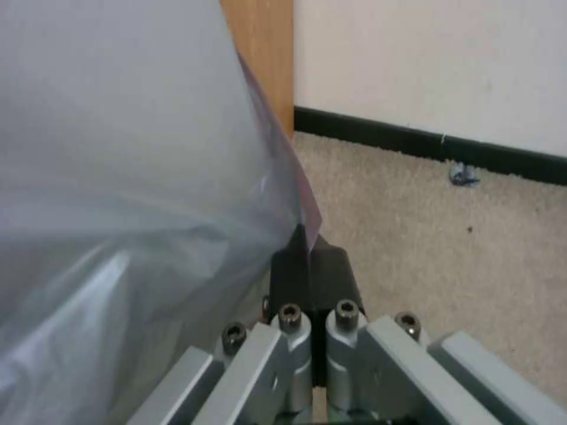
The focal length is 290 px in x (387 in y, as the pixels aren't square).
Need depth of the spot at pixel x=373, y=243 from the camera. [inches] 21.9 inches
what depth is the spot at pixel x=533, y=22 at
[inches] 20.3 inches
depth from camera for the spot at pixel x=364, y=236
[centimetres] 56.4 centimetres
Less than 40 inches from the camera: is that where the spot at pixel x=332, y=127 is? yes
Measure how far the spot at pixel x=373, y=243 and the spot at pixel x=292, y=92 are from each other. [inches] 13.2 inches
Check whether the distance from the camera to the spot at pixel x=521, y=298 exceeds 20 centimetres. yes
